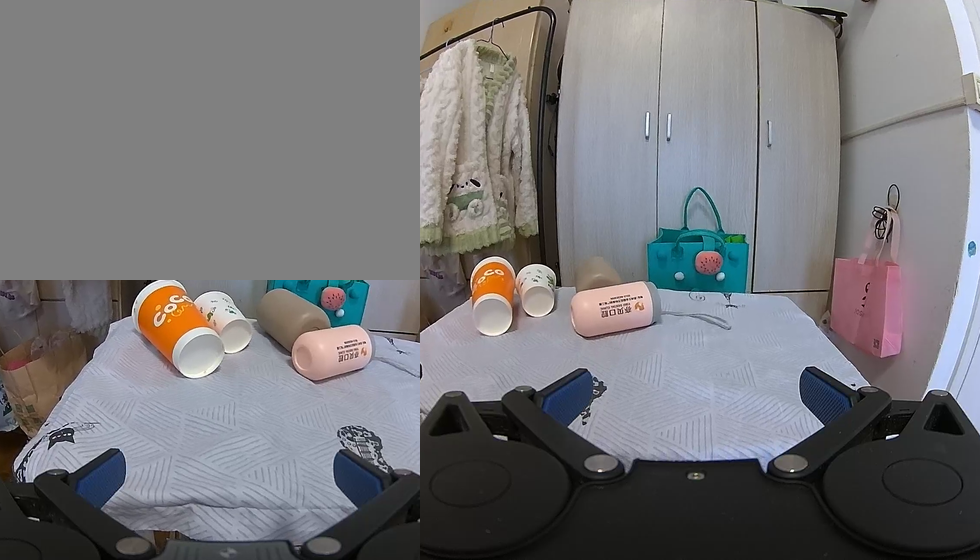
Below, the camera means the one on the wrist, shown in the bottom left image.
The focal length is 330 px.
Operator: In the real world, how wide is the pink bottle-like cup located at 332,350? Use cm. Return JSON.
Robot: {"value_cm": 5.8}
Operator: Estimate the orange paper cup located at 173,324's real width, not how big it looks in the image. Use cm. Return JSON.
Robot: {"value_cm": 7.0}
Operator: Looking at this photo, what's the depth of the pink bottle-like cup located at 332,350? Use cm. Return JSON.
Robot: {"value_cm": 36.8}
